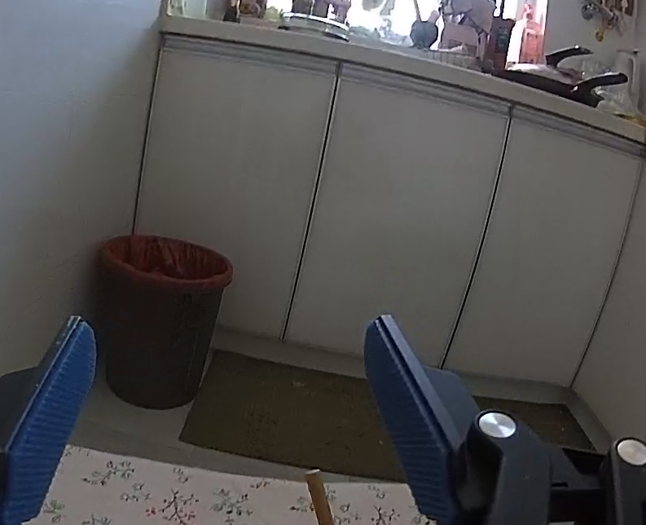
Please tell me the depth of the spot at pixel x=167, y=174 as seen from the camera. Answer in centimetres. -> 108.1 centimetres
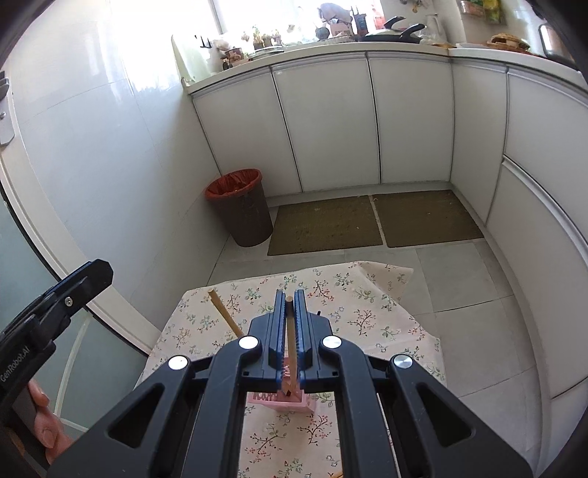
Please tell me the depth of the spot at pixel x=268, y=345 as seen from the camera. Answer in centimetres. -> 7.9 centimetres
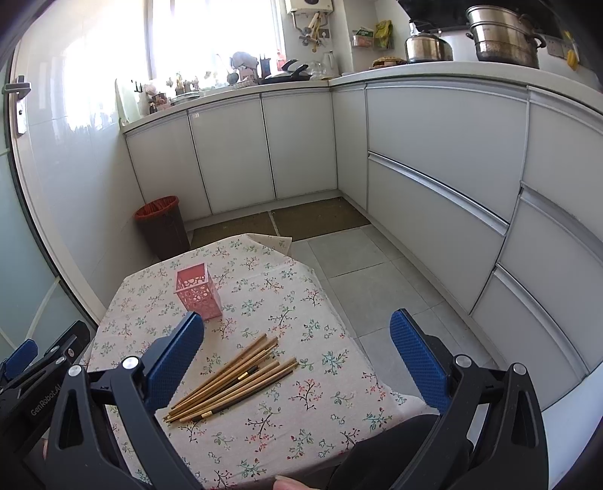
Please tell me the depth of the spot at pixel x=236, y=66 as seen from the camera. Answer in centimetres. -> 112.5 centimetres
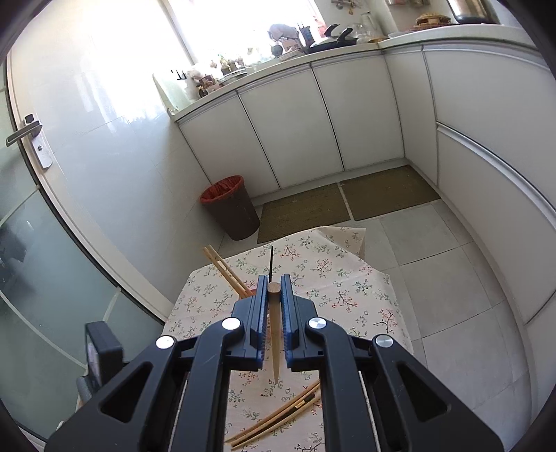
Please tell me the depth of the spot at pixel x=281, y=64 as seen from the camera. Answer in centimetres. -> 81.5 centimetres
